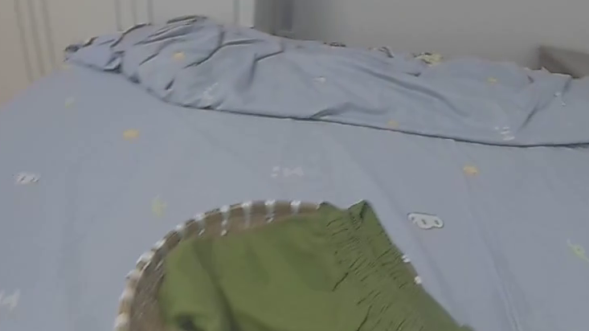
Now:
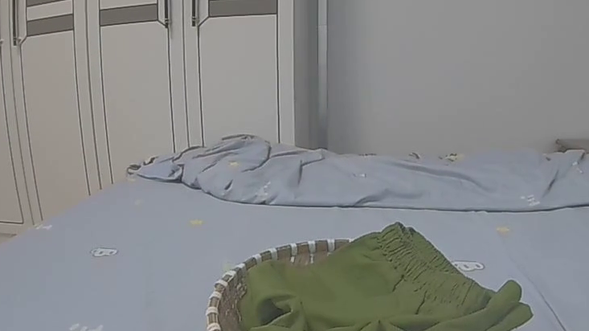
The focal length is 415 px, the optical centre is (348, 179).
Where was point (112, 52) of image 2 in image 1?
out of view
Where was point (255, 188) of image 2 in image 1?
[199, 89]
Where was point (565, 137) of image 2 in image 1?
[550, 45]
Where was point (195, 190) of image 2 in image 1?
[134, 84]
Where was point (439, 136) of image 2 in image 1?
[415, 22]
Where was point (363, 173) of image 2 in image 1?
[324, 77]
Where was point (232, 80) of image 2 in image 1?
out of view
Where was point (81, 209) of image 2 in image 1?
[7, 113]
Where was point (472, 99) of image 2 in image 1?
out of view
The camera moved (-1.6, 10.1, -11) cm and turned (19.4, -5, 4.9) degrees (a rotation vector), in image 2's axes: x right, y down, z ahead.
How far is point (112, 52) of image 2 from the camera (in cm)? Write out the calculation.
Same point in image 1: out of view, so can't triangulate
Depth ≈ 136.9 cm
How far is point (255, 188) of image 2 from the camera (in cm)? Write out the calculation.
Same point in image 1: (199, 89)
Lens distortion: too large to triangulate
Depth ≈ 94.8 cm
